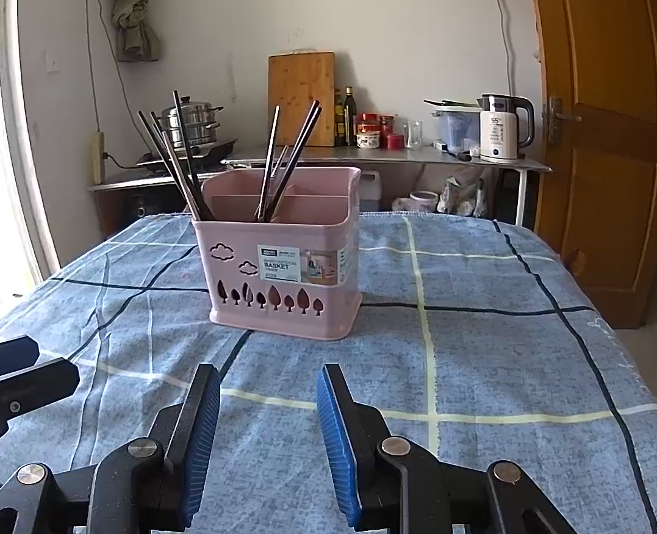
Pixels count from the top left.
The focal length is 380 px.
How far off is the spot at pixel <441, 144> from the spot at pixel <320, 262>? I need it in mm.
Answer: Straight-line distance, the spot at pixel <320, 262> to the spot at pixel <441, 144>: 1338 mm.
What's the depth of the spot at pixel <277, 238> in this frame? I need it in mm.
Answer: Along the camera's viewing axis, the spot at pixel <277, 238> is 316 mm out.
Does the spot at pixel <172, 510> or the spot at pixel <41, 57> sit farther from the camera?
Answer: Of the spot at pixel <172, 510> and the spot at pixel <41, 57>, the camera is farther from the spot at pixel <41, 57>.
How far is the spot at pixel <102, 329> from where the picture was taken? I need it in mm.
Answer: Looking through the camera, the spot at pixel <102, 329> is about 348 mm away.
Compute the depth of the spot at pixel <320, 262> in camera coordinates. I need it in mm.
Answer: From where the picture was taken, the spot at pixel <320, 262> is about 316 mm away.
